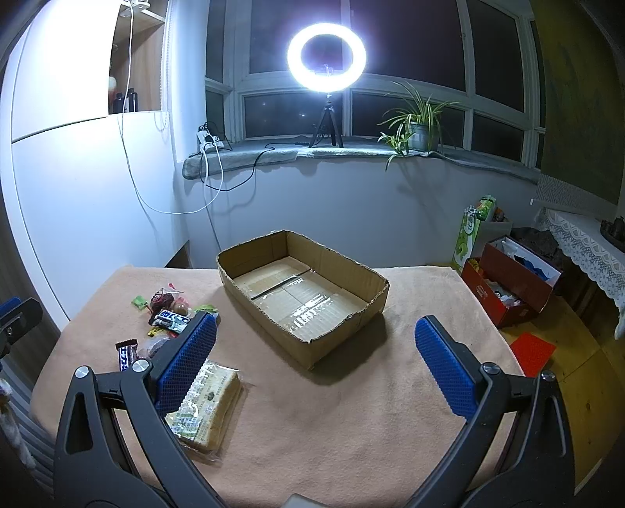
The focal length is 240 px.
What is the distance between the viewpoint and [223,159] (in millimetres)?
742

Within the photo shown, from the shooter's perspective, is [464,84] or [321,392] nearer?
[321,392]

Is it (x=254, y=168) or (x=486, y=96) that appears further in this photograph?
(x=486, y=96)

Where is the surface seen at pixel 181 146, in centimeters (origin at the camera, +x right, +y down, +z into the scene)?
(-50.4, -38.2, 76.1)

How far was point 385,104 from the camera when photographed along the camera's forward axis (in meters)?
1.291

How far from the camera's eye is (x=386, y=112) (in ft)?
4.316

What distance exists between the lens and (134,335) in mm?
297

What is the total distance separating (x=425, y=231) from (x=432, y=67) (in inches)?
48.11

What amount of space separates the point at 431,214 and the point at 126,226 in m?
1.013

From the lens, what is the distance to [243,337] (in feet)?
1.061

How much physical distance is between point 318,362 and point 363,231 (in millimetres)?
633

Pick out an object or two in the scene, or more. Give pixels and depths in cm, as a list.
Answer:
- cardboard box (305, 296): 40.0 cm
- table (351, 430): 20.1 cm
- red box (512, 285): 59.0 cm
- plant (416, 125): 65.3 cm
- green carton (468, 238): 79.4 cm
- biscuit pack (206, 406): 19.1 cm

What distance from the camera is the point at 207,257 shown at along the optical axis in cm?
92.6

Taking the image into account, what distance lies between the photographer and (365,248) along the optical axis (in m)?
0.894

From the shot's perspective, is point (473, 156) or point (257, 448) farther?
point (473, 156)

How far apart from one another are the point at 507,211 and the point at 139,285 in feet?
4.306

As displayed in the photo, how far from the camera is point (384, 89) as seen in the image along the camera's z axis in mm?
1225

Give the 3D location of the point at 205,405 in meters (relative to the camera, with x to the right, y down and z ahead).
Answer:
(-0.114, 0.166, 0.193)
